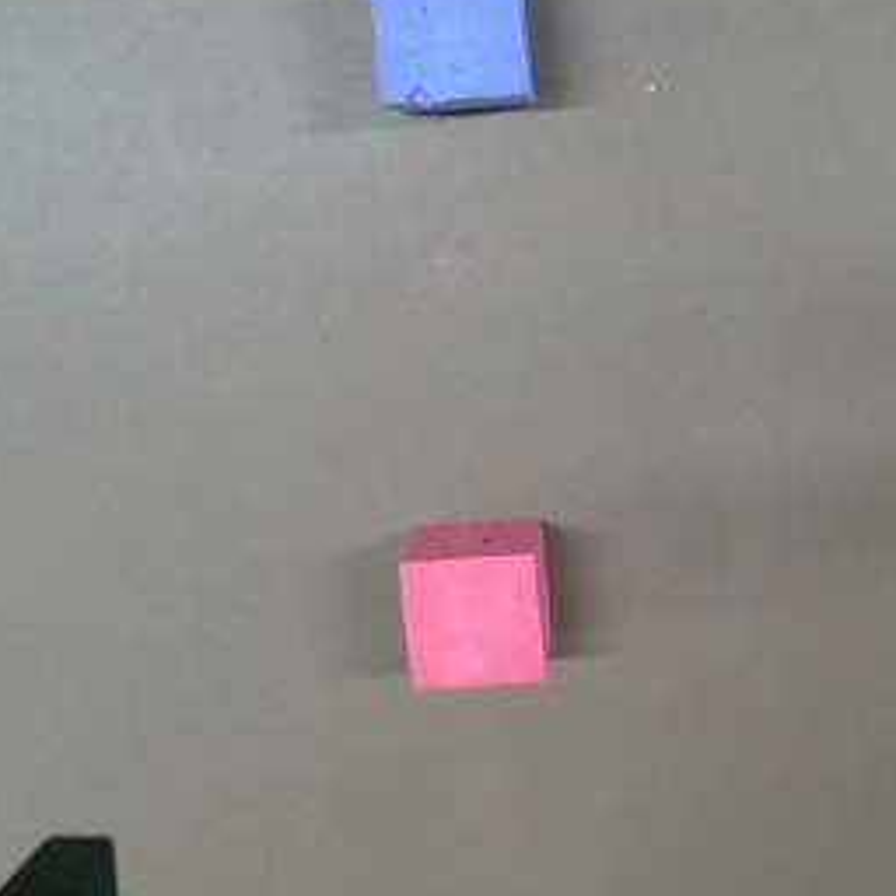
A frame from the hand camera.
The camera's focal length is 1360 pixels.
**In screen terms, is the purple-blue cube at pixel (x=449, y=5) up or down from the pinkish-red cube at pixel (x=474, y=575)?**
Up

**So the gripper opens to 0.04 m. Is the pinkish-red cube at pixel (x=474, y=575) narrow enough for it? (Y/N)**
N

